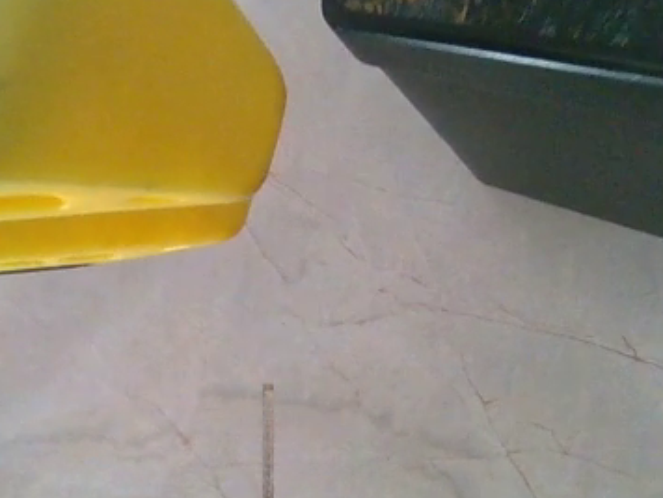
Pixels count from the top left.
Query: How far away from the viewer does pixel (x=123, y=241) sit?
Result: About 116 mm
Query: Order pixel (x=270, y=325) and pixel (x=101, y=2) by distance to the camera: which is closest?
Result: Pixel (x=101, y=2)
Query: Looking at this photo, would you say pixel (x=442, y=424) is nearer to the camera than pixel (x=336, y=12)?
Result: No
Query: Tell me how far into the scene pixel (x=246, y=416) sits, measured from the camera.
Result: About 243 mm
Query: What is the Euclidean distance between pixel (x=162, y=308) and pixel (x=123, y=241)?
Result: About 172 mm
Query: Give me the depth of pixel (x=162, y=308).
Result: About 284 mm
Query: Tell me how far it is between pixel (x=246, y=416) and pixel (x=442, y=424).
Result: About 70 mm
